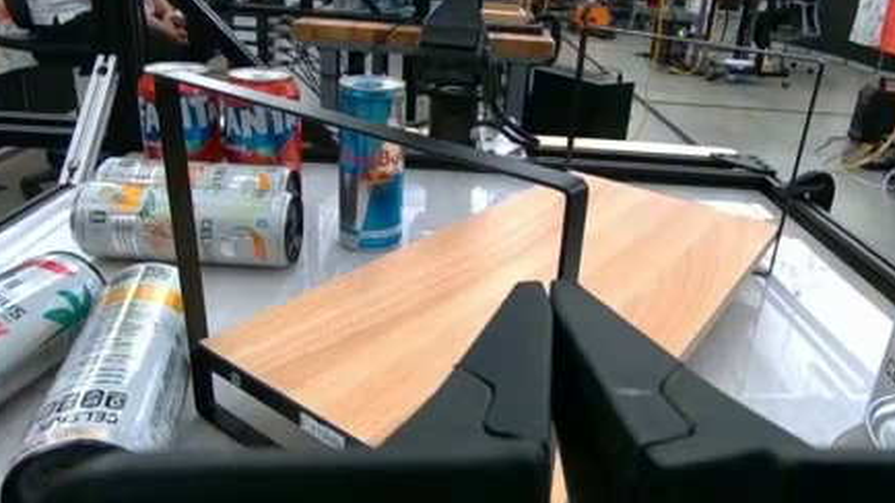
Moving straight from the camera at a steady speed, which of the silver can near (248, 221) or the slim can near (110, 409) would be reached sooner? the slim can
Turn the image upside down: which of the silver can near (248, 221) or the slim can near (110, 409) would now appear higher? the slim can
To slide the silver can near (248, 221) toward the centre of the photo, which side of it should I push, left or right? left
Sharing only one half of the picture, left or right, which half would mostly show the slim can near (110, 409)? left
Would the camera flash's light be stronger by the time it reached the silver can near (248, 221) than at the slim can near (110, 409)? no
